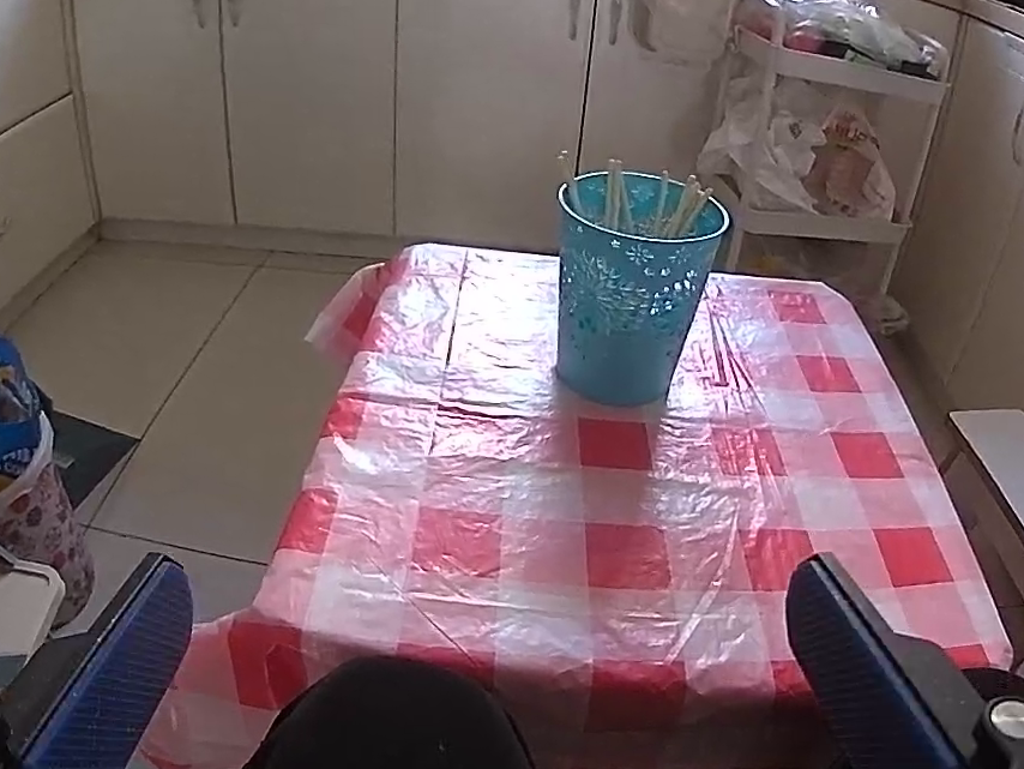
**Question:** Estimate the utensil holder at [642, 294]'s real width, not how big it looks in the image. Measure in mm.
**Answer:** 113 millimetres

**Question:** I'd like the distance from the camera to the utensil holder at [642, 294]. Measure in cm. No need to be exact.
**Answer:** 54 centimetres

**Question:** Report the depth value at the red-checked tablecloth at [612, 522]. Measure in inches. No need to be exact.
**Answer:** 20 inches

